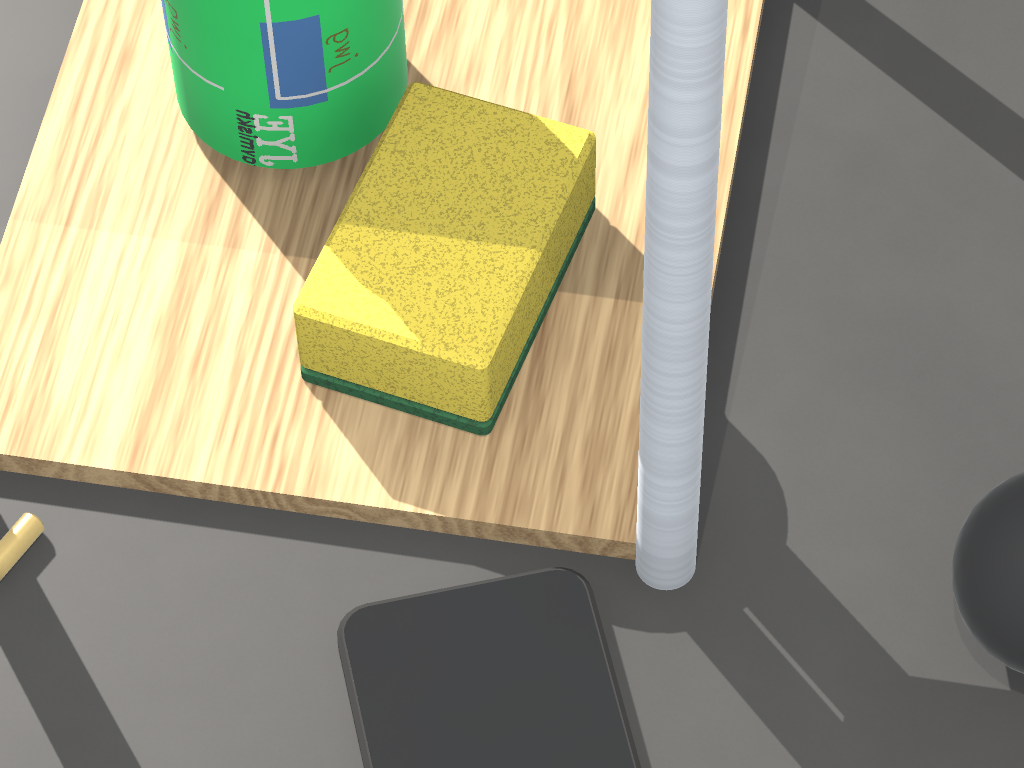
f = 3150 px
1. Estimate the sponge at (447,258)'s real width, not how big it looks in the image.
The width of the sponge at (447,258) is 6.5 centimetres.
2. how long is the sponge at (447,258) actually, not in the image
Tip to tip, the sponge at (447,258) measures about 9.5 centimetres.
